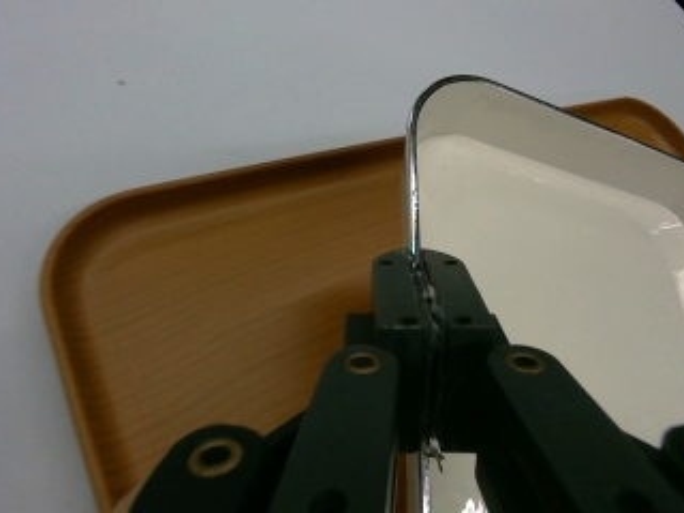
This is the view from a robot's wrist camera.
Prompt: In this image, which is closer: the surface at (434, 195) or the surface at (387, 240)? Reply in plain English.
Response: Closer: the surface at (434, 195)

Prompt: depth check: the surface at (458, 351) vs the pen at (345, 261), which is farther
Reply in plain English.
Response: I can't find the pen in this picture.

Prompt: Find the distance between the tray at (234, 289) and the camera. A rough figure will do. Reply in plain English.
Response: The tray at (234, 289) sits about 18 cm away.

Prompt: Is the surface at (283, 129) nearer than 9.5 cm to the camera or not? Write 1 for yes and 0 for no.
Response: 0

